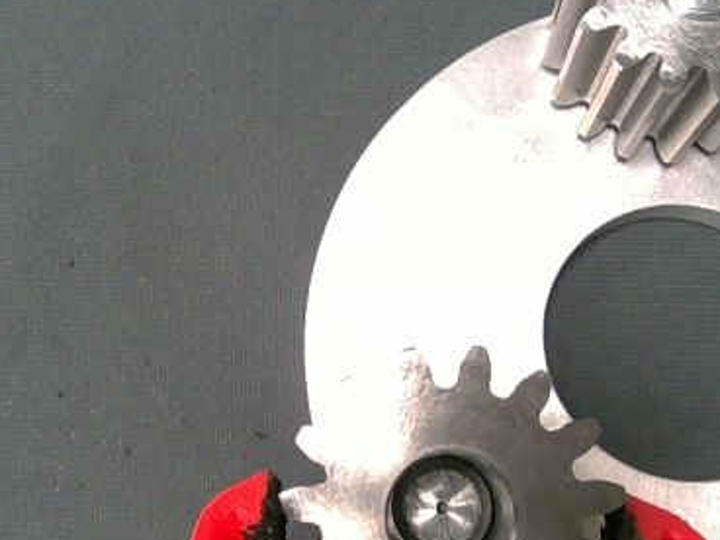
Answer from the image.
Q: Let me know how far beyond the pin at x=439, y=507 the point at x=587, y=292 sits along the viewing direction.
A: 0.060 m
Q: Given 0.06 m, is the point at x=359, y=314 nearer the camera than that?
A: no
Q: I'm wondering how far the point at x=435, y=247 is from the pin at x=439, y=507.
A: 0.067 m
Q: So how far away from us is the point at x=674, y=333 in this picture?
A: 0.144 m
